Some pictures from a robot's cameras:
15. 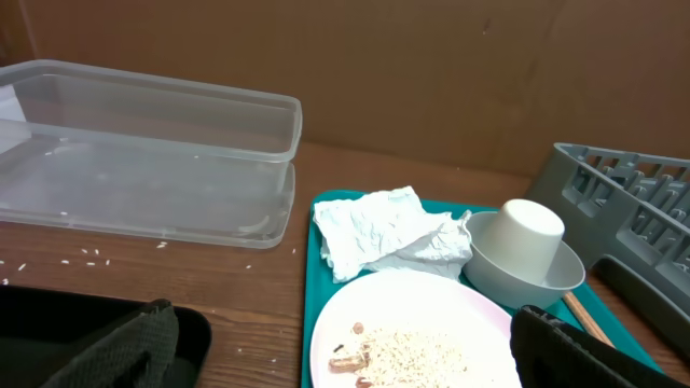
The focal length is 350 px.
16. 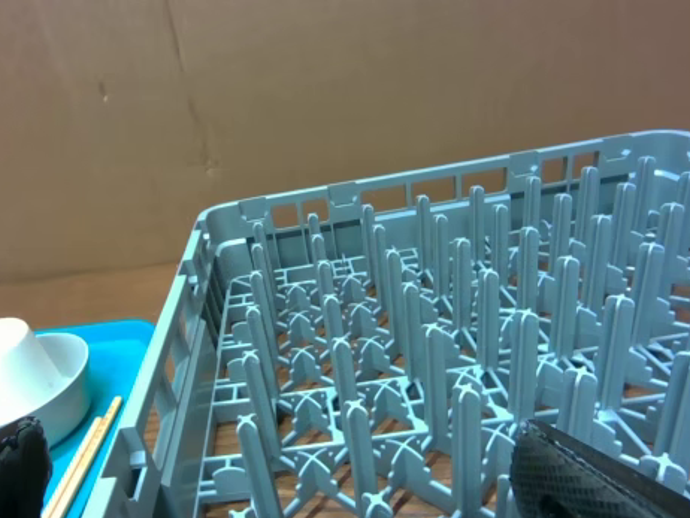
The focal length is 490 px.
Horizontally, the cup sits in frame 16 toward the left.
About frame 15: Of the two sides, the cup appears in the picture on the right.
